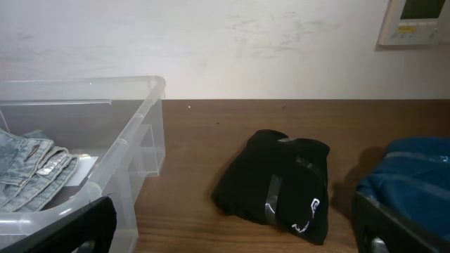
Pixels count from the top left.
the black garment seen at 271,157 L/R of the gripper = right
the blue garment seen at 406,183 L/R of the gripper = right
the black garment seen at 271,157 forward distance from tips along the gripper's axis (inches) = 8
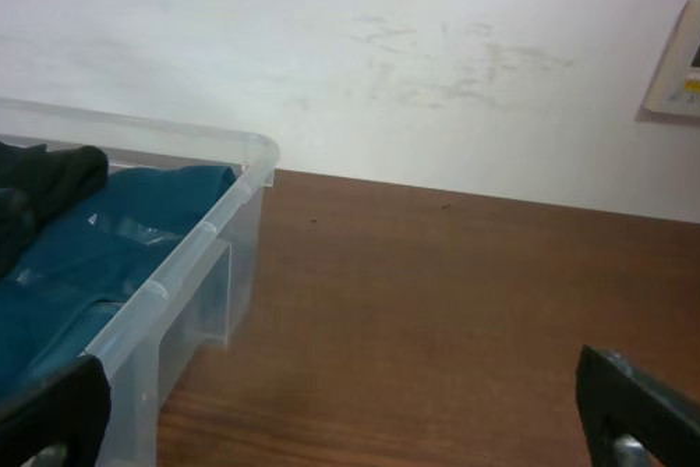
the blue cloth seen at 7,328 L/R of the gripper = left
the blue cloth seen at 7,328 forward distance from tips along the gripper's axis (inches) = 4
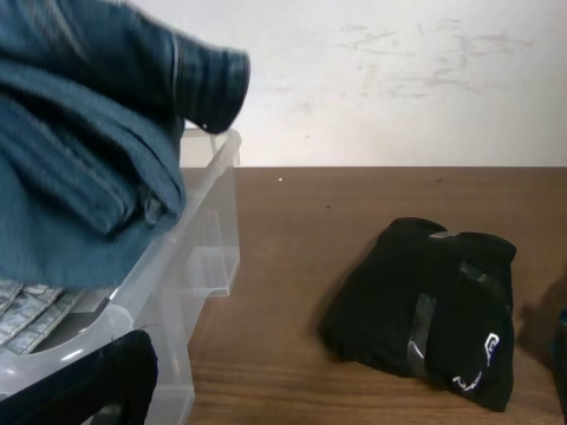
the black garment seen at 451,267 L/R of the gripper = right
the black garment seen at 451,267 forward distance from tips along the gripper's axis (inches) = 8
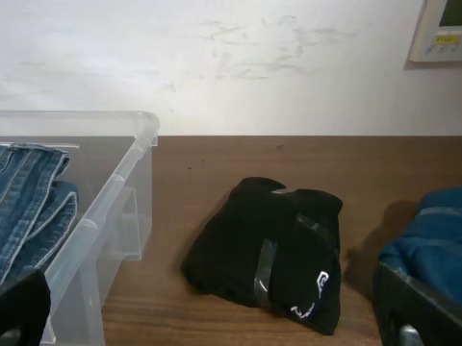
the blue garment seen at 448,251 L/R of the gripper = right
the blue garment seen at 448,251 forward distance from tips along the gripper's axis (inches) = 6
